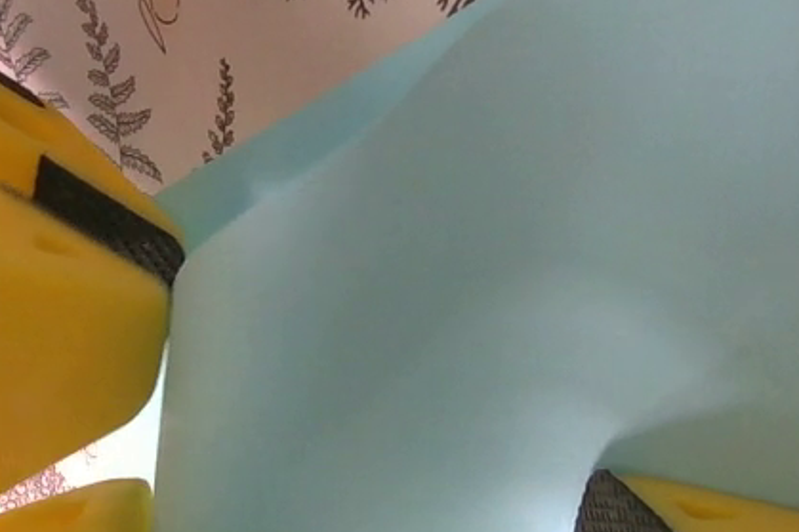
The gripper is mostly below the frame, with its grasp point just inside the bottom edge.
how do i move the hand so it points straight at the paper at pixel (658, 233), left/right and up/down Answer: Right by 29 mm and up by 38 mm.
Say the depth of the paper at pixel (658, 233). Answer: 78 mm.
